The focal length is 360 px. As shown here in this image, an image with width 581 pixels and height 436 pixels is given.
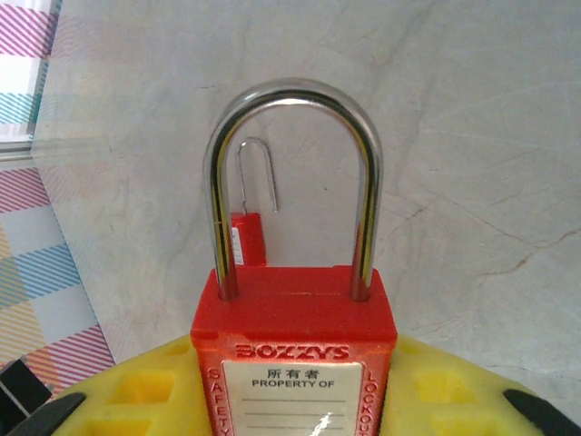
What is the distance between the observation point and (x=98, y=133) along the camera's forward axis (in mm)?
455

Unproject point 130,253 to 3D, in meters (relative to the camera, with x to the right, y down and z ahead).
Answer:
(-0.207, 0.046, 0.471)

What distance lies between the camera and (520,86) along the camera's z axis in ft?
0.507

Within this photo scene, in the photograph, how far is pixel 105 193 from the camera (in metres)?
0.480

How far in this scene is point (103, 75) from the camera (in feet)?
1.353

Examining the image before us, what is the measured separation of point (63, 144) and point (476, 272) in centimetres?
59.7

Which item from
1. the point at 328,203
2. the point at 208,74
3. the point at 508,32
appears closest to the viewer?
the point at 508,32

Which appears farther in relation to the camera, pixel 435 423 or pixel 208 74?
pixel 208 74

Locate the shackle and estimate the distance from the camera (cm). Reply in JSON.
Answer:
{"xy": [292, 100], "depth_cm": 5.3}

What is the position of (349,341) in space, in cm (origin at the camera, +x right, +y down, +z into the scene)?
(1.1, 2.1, 6.0)

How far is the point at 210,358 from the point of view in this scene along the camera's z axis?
2.57 inches

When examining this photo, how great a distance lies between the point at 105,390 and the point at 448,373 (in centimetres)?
6.6

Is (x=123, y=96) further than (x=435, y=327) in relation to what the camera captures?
Yes

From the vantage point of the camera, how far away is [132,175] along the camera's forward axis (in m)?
0.415

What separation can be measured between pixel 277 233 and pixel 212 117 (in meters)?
0.112

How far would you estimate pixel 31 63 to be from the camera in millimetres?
543

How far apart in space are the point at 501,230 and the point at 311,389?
0.149 m

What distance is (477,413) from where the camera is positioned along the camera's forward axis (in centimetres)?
5.7
